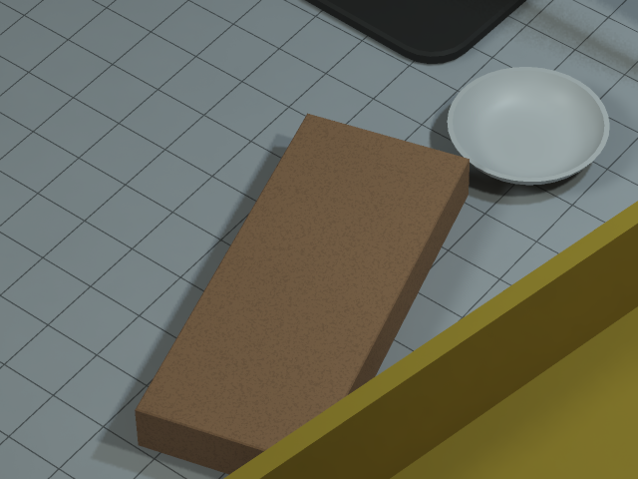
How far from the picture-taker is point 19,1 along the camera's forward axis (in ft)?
5.587

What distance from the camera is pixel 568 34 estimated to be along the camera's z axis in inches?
66.03

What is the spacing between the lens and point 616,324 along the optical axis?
151.7 cm

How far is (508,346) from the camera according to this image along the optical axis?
1.453 metres

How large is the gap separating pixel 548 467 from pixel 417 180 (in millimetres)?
194

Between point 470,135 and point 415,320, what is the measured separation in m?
0.139

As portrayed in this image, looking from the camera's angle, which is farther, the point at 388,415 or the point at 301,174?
the point at 301,174

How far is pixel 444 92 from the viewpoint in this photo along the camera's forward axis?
1645 millimetres

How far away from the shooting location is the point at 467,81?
5.417 feet

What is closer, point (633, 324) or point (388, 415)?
point (388, 415)

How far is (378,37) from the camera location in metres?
1.669

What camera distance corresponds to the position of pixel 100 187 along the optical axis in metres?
1.596

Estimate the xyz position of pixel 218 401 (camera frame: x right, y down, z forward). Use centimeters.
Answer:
(-5.2, 8.4, 144.9)

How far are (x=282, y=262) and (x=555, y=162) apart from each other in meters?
0.186

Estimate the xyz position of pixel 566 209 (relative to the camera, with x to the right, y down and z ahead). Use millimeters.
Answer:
(140, -17, 1580)

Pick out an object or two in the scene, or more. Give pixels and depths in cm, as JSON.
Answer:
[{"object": "bowl", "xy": [528, 125], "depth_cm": 162.0}]

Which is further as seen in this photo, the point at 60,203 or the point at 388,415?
the point at 60,203

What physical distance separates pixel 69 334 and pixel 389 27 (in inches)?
11.50
